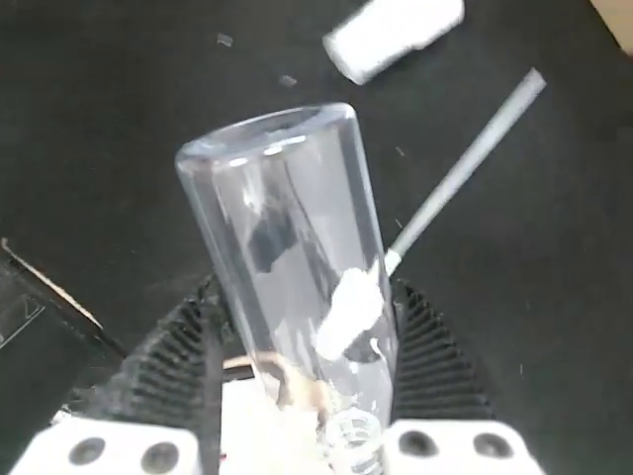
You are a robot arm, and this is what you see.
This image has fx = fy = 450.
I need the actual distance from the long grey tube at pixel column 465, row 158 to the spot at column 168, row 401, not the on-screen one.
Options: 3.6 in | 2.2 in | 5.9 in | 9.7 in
5.9 in
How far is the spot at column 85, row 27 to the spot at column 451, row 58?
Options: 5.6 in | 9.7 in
5.6 in
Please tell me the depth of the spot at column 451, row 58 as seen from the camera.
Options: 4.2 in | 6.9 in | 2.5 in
6.9 in
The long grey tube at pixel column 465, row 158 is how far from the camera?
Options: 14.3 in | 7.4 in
7.4 in
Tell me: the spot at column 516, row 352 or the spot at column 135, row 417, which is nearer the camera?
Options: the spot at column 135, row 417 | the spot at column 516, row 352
the spot at column 135, row 417
